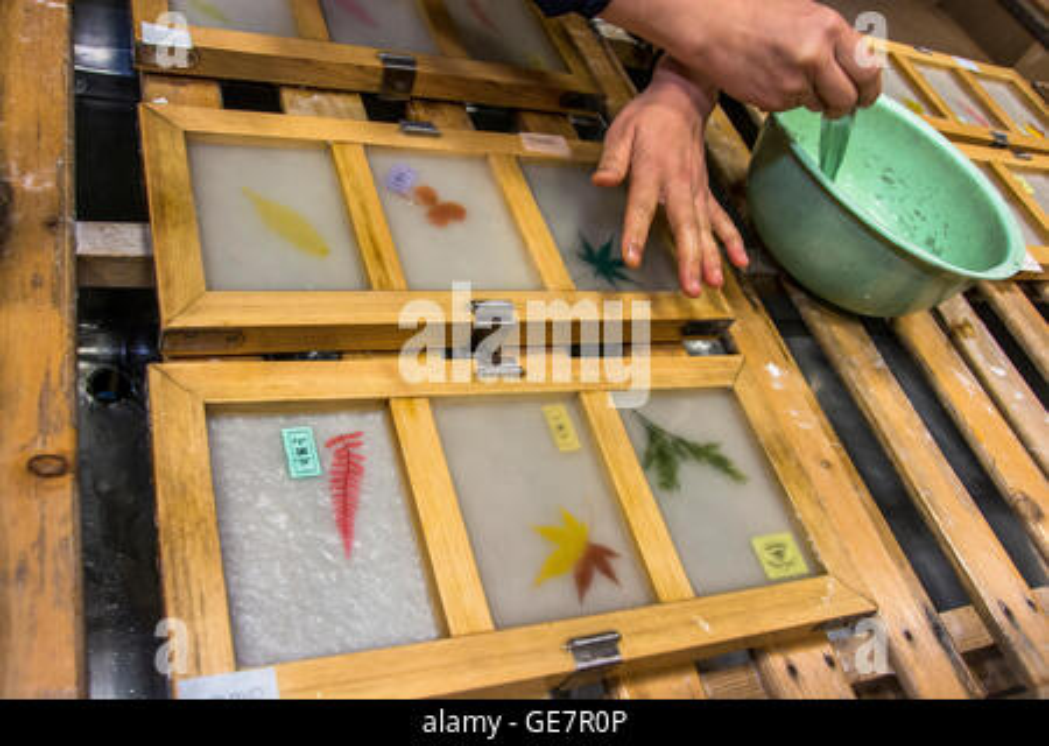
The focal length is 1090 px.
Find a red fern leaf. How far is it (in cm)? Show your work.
Pixel: (346, 486)
Edges: (346, 556), (348, 434)
Apparent size = √((348 - 346)² + (556 - 434)²) = 122 px
True size ≈ 7.5 cm
Distance from the camera = focal length × true size / apparent size = 1090 × 7.5 / 122 = 67.0 cm
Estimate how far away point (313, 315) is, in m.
0.71
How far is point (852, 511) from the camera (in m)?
0.79
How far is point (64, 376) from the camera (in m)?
0.66
